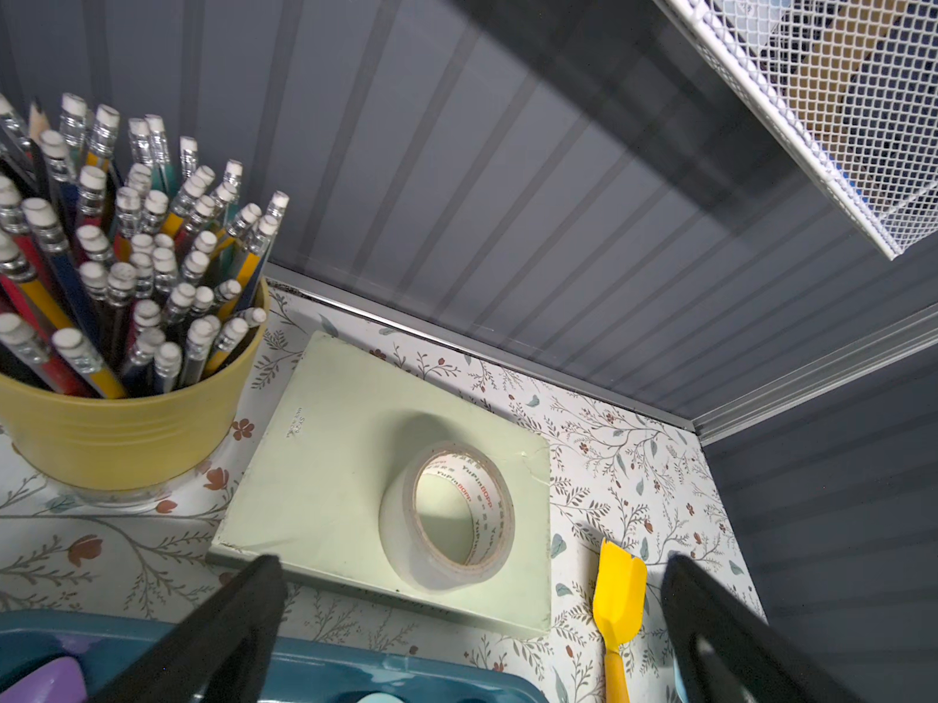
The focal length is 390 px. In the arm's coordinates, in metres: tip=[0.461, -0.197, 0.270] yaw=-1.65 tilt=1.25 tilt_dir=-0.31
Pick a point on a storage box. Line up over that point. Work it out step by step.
Storage box: pixel (366, 666)
Where the gripper would land: (255, 659)
Offset right in the picture: about 0.048 m
Offset up in the picture: about -0.005 m
Picture right, in the arm's axes = (cos(yaw), sin(yaw)) = (cos(-1.65), sin(-1.65)) = (-0.079, -0.997)
Picture up, in the arm's axes = (-sin(yaw), cos(yaw)) = (0.997, -0.079)
Move = offset right * picture right + offset up * picture up = 0.048 * (-0.079, -0.997) + (-0.005) * (0.997, -0.079) = (-0.009, -0.047) m
New position = tip + move = (0.461, -0.197) + (-0.009, -0.047) = (0.452, -0.244) m
Distance to move = sqrt((-0.009)^2 + (-0.047)^2) = 0.048 m
Already lined up (within 0.02 m)? 0.048 >= 0.02, so no
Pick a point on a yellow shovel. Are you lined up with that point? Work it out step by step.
Yellow shovel: pixel (617, 595)
Where the gripper would land: (255, 659)
Offset right in the picture: about 0.337 m
Offset up in the picture: about 0.063 m
Picture right, in the arm's axes = (cos(yaw), sin(yaw)) = (cos(-1.65), sin(-1.65)) = (-0.079, -0.997)
Picture up, in the arm's axes = (-sin(yaw), cos(yaw)) = (0.997, -0.079)
Move = offset right * picture right + offset up * picture up = 0.337 * (-0.079, -0.997) + 0.063 * (0.997, -0.079) = (0.036, -0.341) m
New position = tip + move = (0.461, -0.197) + (0.036, -0.341) = (0.497, -0.538) m
Distance to move = sqrt(0.036^2 + (-0.341)^2) = 0.343 m
Lined up (within 0.02 m)? 0.343 >= 0.02, so no
